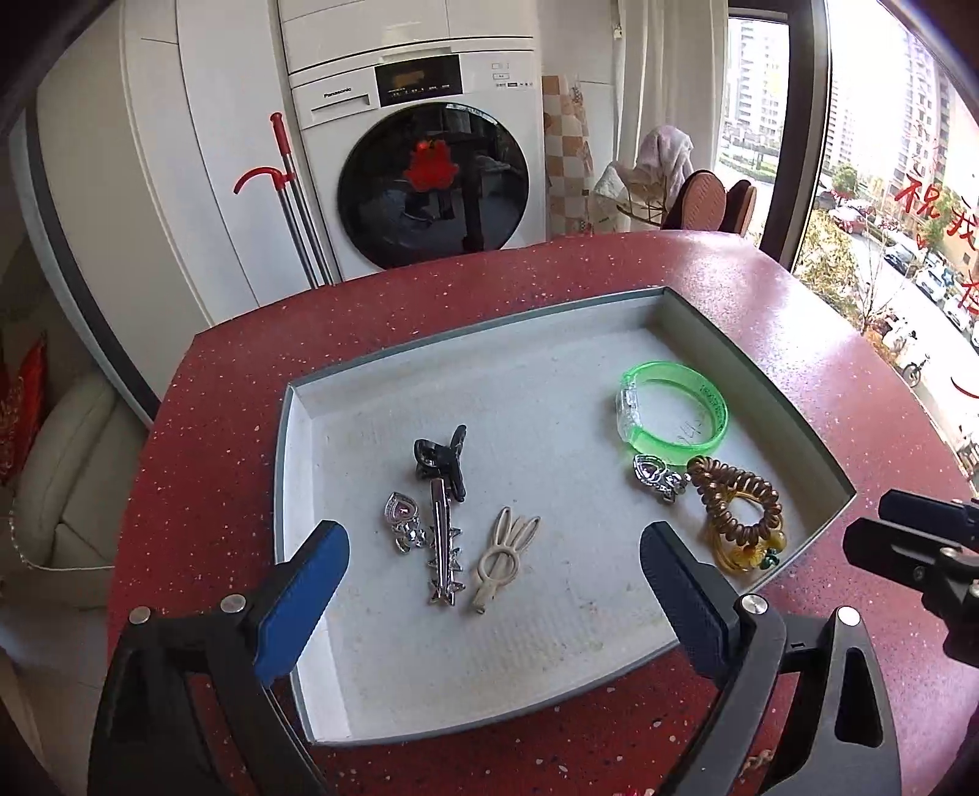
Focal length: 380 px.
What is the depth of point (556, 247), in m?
0.391
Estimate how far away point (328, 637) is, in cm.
14.9
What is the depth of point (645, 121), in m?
0.711
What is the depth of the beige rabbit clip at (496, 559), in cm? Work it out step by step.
Actual size ≈ 1.9 cm
Opposite edges: (482, 553), (519, 570)
Size in the image = √((519 - 482)² + (570 - 553)²) = 41 px
Depth = focal length · actual size / size in the image = 380 · 1.9 / 41 = 17.6 cm
